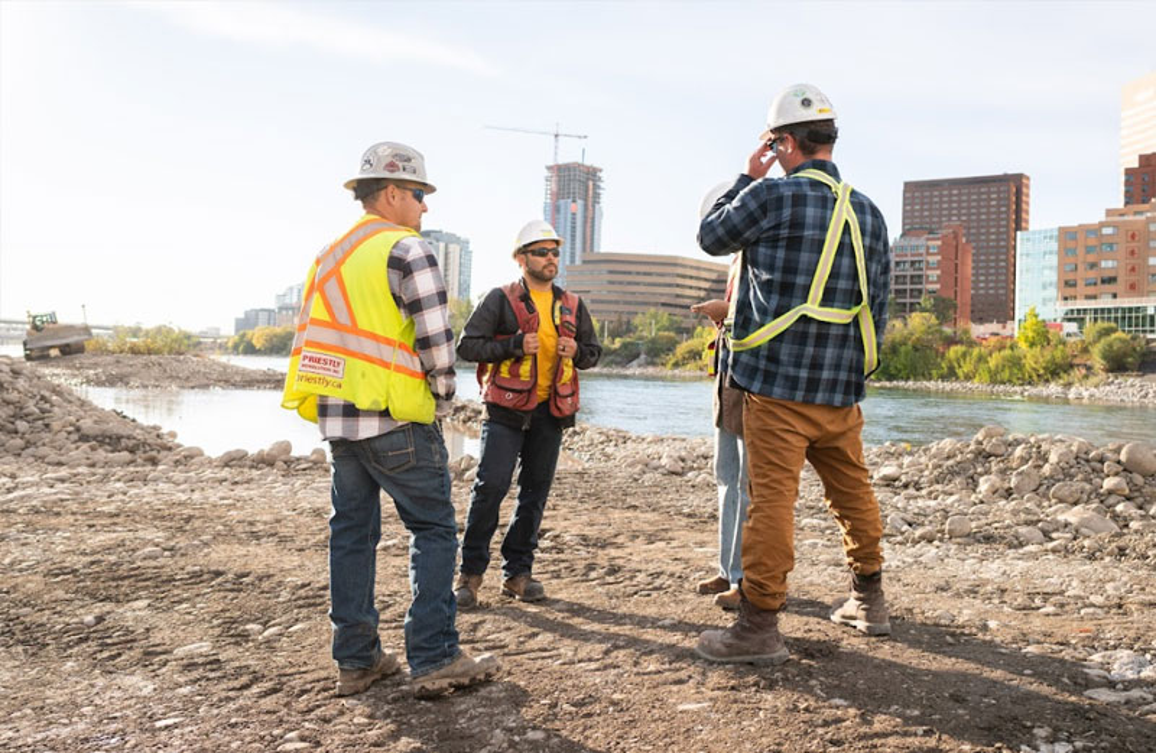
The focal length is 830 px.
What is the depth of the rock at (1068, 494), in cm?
796.1
